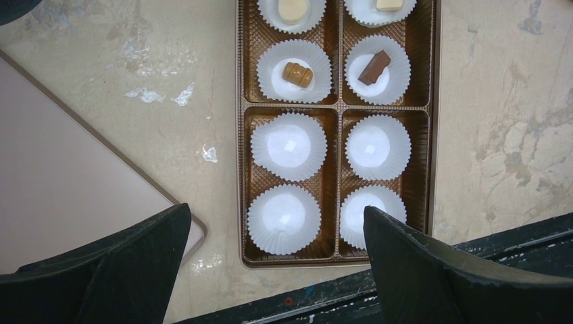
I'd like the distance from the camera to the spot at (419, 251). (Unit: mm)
The camera sees the spot at (419, 251) at a depth of 87 mm.
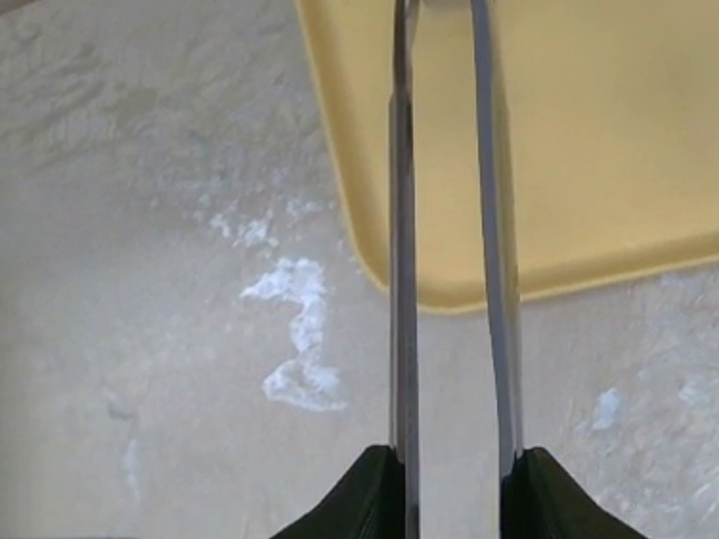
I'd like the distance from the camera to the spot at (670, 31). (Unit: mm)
The camera sees the spot at (670, 31) at a depth of 270 mm.
